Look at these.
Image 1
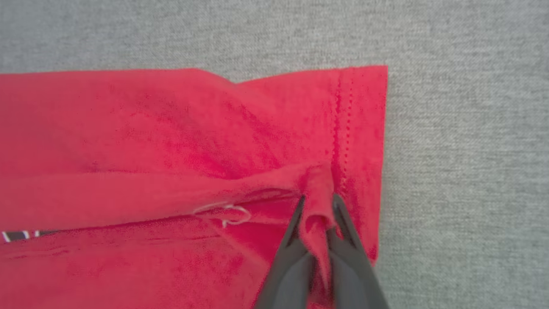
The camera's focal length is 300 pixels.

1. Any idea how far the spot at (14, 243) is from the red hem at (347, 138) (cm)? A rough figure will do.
17 cm
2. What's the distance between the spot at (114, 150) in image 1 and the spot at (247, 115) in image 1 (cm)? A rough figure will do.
7 cm
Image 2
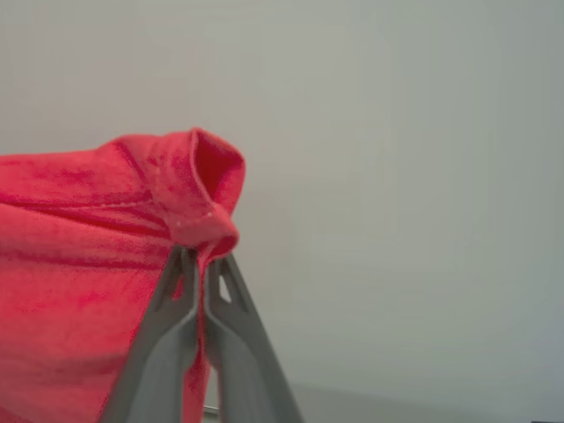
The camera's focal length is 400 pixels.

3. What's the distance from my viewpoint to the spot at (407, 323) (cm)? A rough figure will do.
41 cm
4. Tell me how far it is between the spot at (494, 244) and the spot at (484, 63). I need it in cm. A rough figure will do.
15 cm
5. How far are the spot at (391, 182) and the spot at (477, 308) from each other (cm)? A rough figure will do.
18 cm
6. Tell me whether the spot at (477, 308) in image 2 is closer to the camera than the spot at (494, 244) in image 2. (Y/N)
N
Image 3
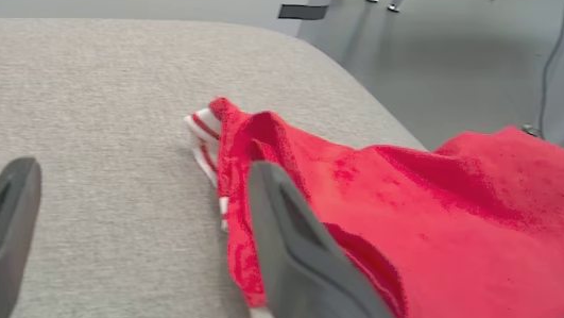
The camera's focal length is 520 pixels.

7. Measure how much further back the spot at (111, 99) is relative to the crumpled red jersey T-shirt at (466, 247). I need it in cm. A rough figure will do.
8 cm
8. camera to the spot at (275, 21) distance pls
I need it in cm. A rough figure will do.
71 cm
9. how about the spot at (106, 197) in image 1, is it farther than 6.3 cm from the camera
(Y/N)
Y
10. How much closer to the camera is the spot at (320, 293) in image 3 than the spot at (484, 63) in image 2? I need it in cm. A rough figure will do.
16 cm
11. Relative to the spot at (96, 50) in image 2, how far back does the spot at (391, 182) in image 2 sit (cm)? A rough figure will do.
8 cm
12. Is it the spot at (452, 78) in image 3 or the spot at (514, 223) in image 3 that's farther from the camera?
the spot at (452, 78) in image 3
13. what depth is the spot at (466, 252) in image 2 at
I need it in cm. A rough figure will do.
35 cm
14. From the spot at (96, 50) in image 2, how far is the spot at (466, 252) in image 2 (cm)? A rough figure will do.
31 cm
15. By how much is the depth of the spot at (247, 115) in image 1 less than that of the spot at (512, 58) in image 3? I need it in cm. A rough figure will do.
173 cm
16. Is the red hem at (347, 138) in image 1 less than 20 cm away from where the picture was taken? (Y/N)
Y
